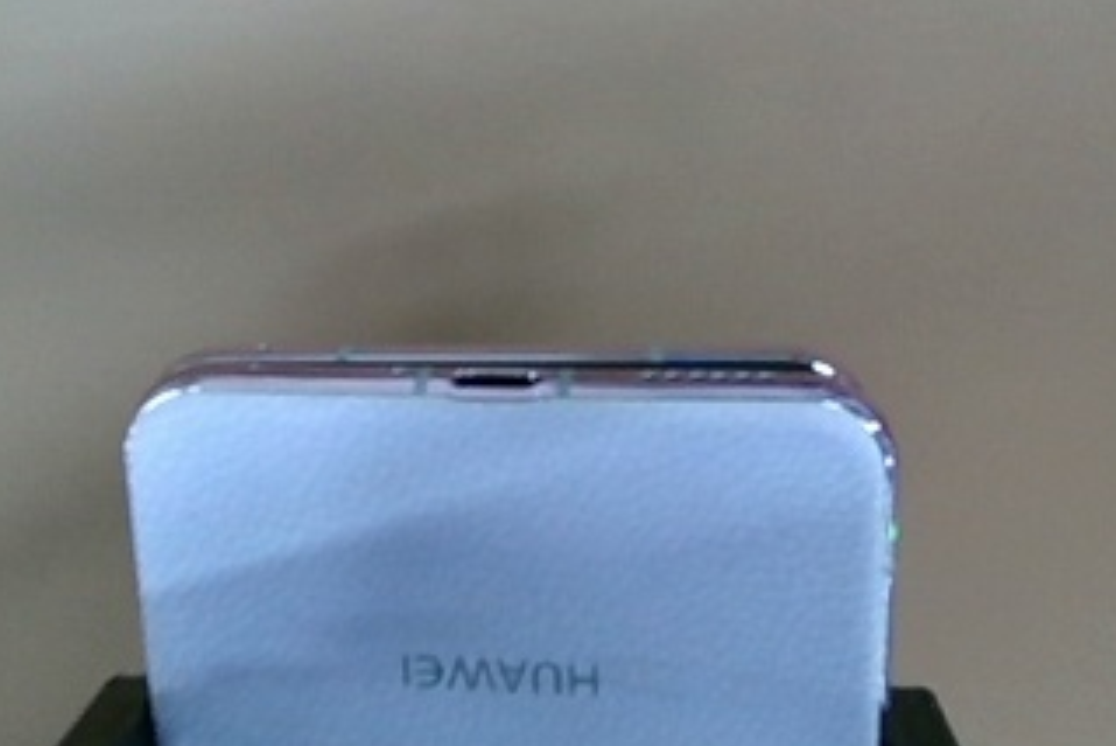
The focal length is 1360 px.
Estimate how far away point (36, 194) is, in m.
0.280
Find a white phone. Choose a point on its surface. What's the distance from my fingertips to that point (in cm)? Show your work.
Where the fingertips would meet: pixel (520, 731), depth: about 16.4 cm
White phone: pixel (519, 632), depth: about 13.2 cm
Ahead = object depth - fingertip depth = 13.2 - 16.4 = -3.2 cm
Right of the fingertips: about 0.2 cm
Down from the fingertips: about -2.2 cm
Total distance = sqrt(ahead^2 + right^2 + down^2) = sqrt((-3.2)^2 + 0.2^2 + (-2.2)^2) = 3.9 cm
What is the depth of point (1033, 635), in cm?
35.8
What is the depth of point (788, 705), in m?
0.131
